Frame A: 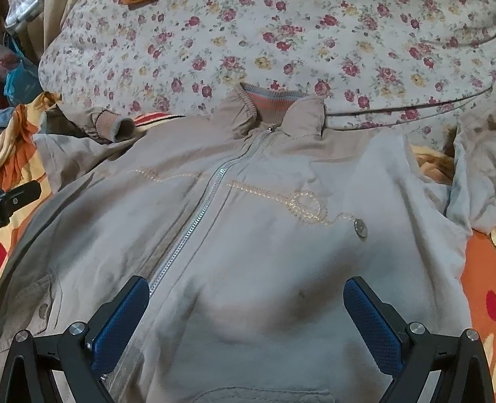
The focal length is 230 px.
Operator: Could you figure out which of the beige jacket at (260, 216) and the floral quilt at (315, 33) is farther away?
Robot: floral quilt
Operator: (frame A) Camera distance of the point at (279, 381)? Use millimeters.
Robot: 96
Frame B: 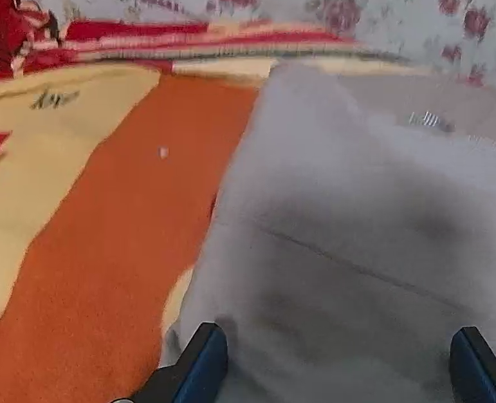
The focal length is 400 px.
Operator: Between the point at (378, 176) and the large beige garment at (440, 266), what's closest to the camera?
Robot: large beige garment at (440, 266)
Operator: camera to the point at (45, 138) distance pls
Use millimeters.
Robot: 221
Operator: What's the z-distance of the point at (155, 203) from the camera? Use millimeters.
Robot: 186
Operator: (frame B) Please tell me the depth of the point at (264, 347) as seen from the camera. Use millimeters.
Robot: 116
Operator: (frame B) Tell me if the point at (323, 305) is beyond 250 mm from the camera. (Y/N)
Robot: N
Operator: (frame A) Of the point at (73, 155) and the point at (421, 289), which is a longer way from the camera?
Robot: point at (73, 155)
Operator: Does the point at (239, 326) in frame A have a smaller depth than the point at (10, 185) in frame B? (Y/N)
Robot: Y
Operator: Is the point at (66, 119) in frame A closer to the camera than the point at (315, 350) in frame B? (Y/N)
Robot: N
